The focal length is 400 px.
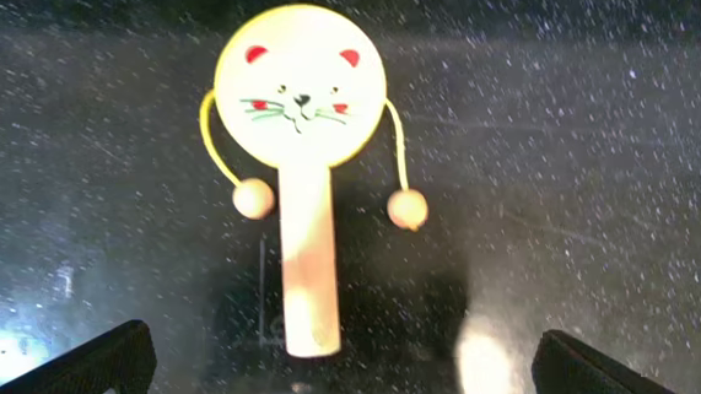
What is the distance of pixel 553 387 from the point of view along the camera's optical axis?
0.088 m

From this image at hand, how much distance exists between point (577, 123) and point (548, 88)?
0.015m

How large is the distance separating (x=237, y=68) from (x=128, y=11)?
46 mm

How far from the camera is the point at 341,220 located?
0.127m

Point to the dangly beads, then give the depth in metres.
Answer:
(406,208), 0.120 metres

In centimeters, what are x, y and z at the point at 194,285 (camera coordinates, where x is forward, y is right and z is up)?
(12.4, -4.9, -2.8)

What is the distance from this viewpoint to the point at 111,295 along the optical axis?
0.122 metres

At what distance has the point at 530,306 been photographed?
12.8 cm

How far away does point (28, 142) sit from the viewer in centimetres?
12.3

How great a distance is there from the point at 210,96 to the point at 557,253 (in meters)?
0.121

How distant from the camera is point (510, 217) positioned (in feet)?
0.425

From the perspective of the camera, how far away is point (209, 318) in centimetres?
12.3

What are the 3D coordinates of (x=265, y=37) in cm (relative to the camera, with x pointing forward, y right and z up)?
(11.5, -2.4, 4.5)

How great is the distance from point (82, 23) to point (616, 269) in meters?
0.188

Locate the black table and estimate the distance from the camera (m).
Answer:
[592,168], 0.132 m

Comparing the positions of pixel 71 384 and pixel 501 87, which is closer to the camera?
pixel 71 384

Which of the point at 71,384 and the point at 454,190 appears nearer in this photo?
the point at 71,384

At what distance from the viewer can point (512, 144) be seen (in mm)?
131
